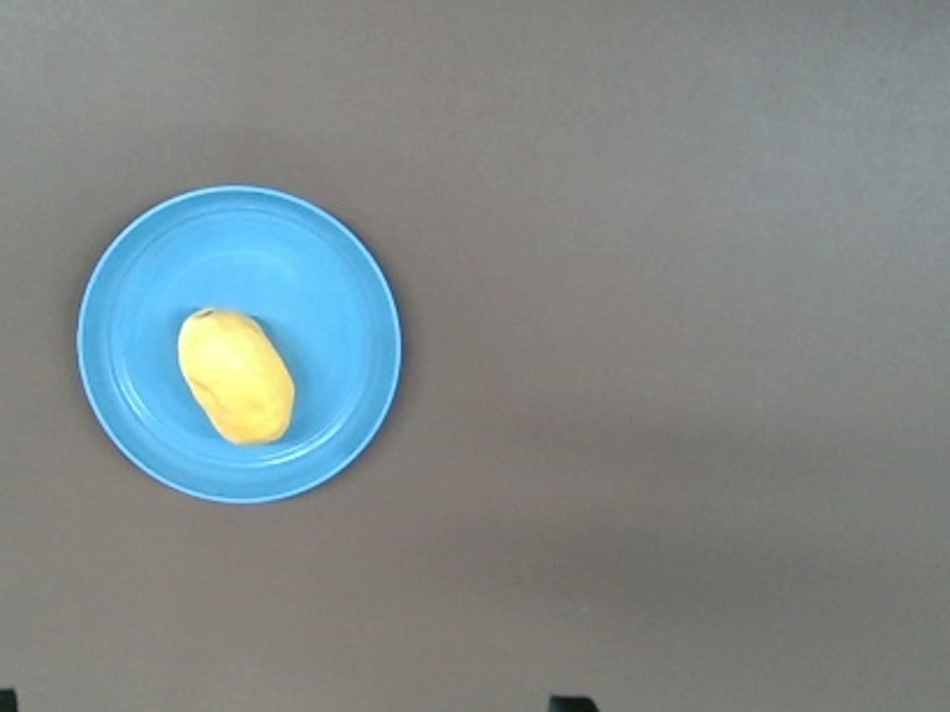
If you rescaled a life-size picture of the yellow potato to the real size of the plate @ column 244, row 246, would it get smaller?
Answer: no
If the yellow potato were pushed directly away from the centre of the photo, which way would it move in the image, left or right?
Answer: left
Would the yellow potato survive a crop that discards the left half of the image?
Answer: no
